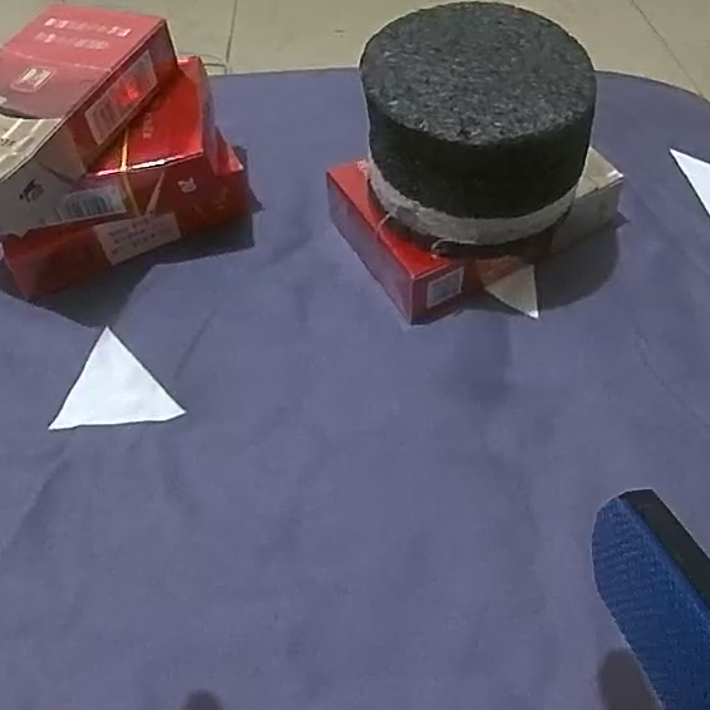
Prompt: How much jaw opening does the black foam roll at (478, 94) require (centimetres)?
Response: approximately 6.3 cm

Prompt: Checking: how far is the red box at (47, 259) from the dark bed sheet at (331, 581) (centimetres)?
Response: approximately 14.5 cm

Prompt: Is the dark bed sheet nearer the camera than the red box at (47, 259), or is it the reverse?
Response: the dark bed sheet

